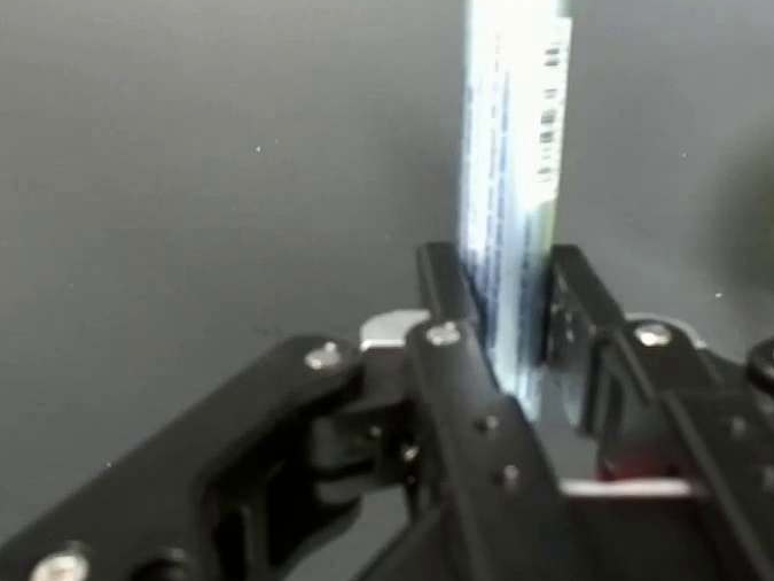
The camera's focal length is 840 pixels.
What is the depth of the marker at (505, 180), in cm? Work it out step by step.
True size ~ 1.8 cm
Endpoints: (460, 179), (558, 183)
Size in the image = sqrt((558 - 460)**2 + (183 - 179)**2) = 98 px
Distance = focal length * true size / size in the image = 840 * 1.8 / 98 = 15.4 cm
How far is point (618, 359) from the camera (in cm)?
12.5
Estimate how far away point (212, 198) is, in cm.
33.2
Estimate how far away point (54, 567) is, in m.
0.083
